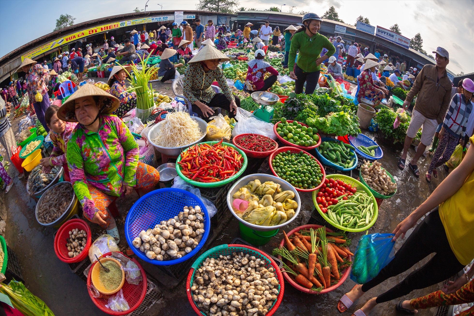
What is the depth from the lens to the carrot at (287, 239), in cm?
256.1
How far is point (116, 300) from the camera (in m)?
2.109
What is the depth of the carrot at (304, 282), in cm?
230.5
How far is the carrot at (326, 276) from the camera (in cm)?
235.0
